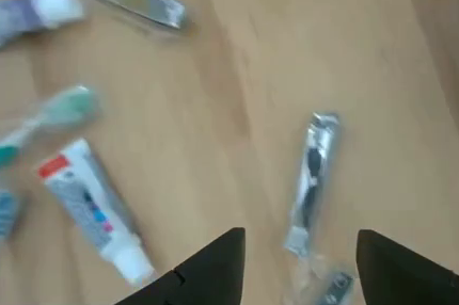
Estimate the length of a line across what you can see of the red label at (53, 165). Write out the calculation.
True size ≈ 1.9 cm
Edges: (38, 174), (65, 159)
Size in pixels = √((65 − 38)² + (174 − 159)²) = 31 px
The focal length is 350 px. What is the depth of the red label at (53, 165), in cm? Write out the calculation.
Distance = focal length × true size ÷ size in pixels = 350 × 1.9 ÷ 31 = 21.5 cm
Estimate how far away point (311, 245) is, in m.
0.196
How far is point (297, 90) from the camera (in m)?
0.205
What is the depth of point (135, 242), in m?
0.201
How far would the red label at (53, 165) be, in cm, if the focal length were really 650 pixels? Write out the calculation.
Distance = focal length × true size ÷ size in pixels = 650 × 1.9 ÷ 31 = 39.8 cm
